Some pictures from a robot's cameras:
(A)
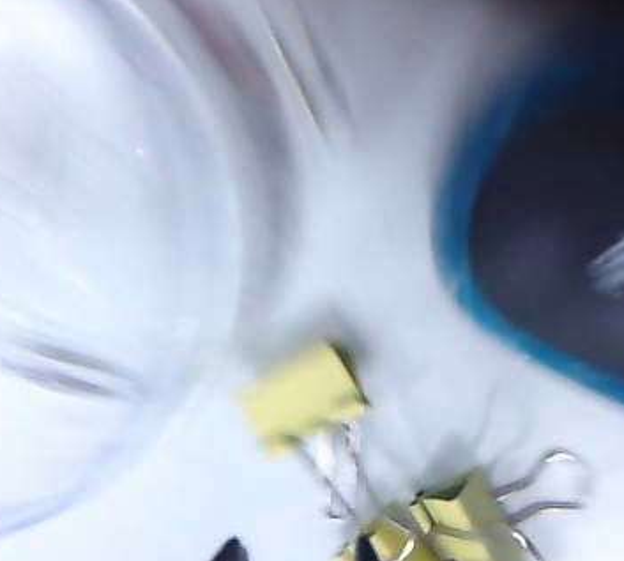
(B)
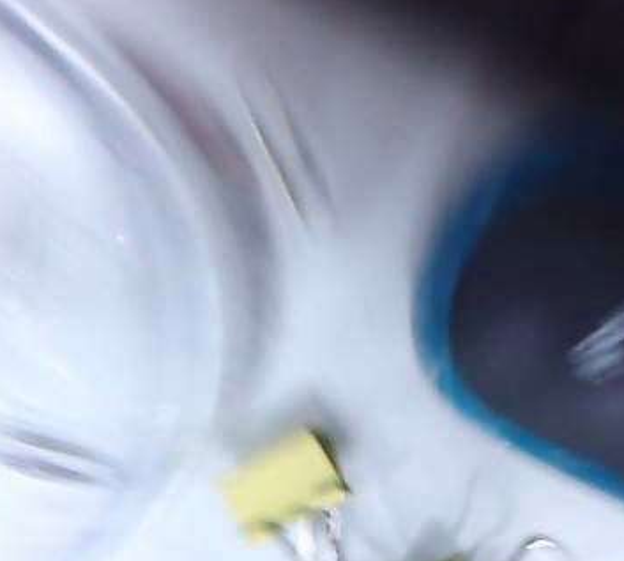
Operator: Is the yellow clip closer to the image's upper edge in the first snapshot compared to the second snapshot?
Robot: yes
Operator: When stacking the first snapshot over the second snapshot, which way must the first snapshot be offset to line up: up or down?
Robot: down
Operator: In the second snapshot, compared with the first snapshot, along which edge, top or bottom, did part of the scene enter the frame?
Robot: top
